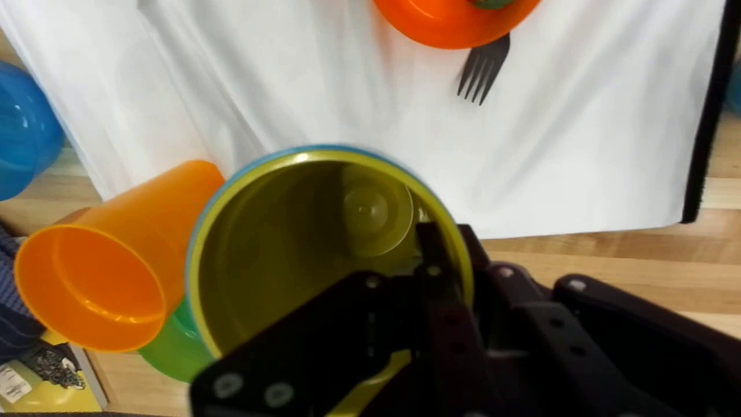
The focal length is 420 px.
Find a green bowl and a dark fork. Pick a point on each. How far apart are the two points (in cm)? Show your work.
Green bowl: pixel (176, 347), depth ≈ 42.4 cm
Dark fork: pixel (485, 66), depth ≈ 31.5 cm
Offset in the image plane ≈ 37.2 cm
Depth offset = 42.4 − 31.5 = 10.9 cm
Straight-line distance = √(offset in the image plane² + depth offset²) = √(37.2² + 10.9²) = 38.8 cm
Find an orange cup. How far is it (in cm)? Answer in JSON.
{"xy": [116, 261], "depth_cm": 28.7}
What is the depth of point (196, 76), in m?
0.329
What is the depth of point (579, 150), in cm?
33.6
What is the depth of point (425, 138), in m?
0.342
